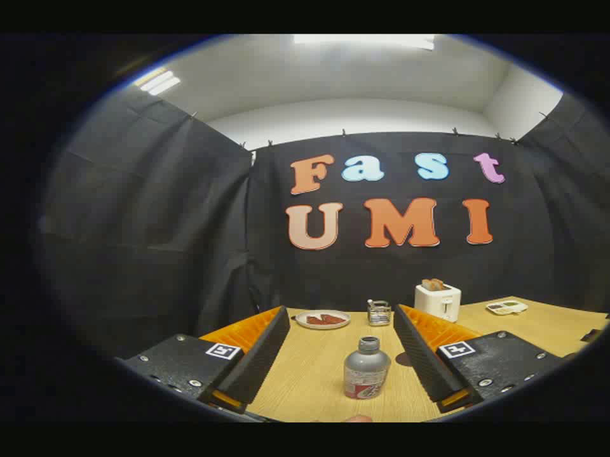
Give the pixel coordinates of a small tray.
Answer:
(507,307)

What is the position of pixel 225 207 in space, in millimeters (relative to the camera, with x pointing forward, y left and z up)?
(1191, 484, 144)

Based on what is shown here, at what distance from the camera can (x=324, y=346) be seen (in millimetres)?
518

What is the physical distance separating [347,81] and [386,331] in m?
1.977

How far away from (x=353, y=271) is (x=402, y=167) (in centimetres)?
68.5

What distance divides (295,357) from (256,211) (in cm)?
100.4

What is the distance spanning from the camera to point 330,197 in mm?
1114

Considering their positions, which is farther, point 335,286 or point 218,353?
point 335,286

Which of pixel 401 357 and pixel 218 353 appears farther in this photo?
pixel 401 357

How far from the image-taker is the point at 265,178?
4.326 feet

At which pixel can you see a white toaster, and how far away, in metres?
(438, 299), 0.520 metres

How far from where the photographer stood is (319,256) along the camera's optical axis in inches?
42.18

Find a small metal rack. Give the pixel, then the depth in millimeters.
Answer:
[379,313], 663 millimeters

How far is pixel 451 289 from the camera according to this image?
55.7cm

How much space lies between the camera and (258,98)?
1.623 m

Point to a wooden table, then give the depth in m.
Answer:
[318,374], 0.347 m

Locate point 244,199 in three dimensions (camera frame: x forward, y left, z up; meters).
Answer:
(1.304, 0.393, 0.215)

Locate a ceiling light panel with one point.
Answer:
[365, 40]

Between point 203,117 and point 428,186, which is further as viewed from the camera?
point 203,117

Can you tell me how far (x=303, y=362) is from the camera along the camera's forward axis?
41.2 centimetres

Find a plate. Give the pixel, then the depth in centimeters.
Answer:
(323, 319), 74.7 centimeters

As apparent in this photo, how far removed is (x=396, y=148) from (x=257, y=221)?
962 millimetres

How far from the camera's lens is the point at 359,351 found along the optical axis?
0.870 feet
